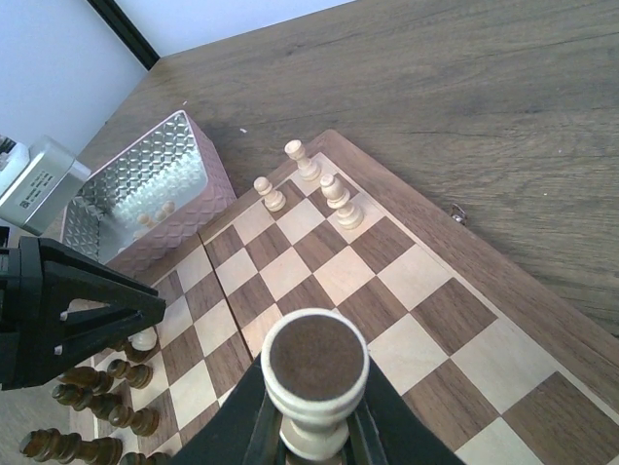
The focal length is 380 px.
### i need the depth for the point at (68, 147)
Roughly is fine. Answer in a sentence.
The estimated depth of the point at (68, 147) from the camera is 27in.

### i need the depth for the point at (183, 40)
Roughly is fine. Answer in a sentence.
The estimated depth of the point at (183, 40) from the camera is 29in.

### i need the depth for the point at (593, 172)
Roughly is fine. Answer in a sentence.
The estimated depth of the point at (593, 172) from the camera is 9in.

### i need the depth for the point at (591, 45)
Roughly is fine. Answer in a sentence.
The estimated depth of the point at (591, 45) from the camera is 11in.

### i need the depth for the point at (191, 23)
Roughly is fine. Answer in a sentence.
The estimated depth of the point at (191, 23) from the camera is 27in.

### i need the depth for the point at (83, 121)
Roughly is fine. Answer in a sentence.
The estimated depth of the point at (83, 121) from the camera is 28in.

